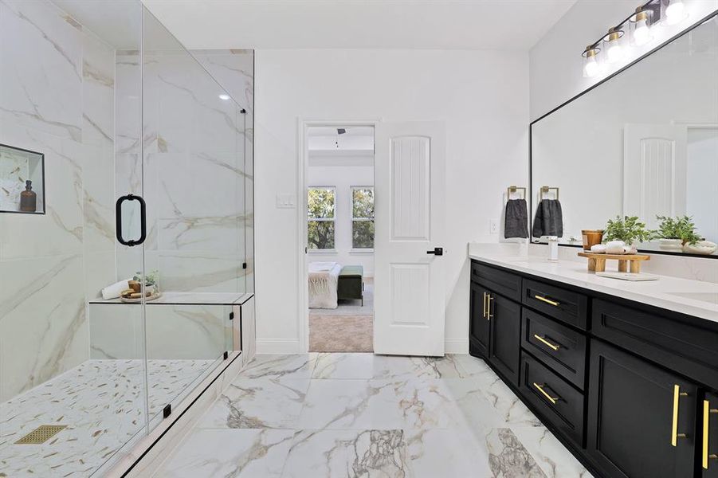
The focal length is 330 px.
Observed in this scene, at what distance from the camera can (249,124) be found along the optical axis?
2900 mm

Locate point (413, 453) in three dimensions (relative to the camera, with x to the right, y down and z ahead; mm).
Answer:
(270, 1072, 1644)

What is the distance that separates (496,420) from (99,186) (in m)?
2.63

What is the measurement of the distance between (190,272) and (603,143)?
2.89m

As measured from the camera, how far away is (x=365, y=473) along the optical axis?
1.51 metres

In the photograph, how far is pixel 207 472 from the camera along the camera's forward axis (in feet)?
4.94

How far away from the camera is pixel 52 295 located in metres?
1.67

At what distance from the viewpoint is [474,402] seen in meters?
2.12

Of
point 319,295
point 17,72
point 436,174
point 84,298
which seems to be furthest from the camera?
point 319,295

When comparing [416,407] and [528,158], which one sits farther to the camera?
[528,158]

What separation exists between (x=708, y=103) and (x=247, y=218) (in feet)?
9.74

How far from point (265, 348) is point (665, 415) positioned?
266 cm

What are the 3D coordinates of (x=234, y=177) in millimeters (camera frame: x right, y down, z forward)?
(-1045, -519, 2768)

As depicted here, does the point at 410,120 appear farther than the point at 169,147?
Yes

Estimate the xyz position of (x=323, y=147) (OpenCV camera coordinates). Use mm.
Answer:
(-707, -1841, 6645)

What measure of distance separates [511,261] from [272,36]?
103 inches

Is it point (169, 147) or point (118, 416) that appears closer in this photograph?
point (118, 416)

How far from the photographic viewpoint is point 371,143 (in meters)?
6.45

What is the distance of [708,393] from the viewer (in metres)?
1.01

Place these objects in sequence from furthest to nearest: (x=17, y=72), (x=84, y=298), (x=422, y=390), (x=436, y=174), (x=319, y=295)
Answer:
(x=319, y=295) > (x=436, y=174) > (x=422, y=390) > (x=84, y=298) > (x=17, y=72)

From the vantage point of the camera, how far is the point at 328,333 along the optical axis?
3512mm

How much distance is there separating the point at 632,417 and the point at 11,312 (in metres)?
2.57

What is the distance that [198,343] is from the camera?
2.23 metres
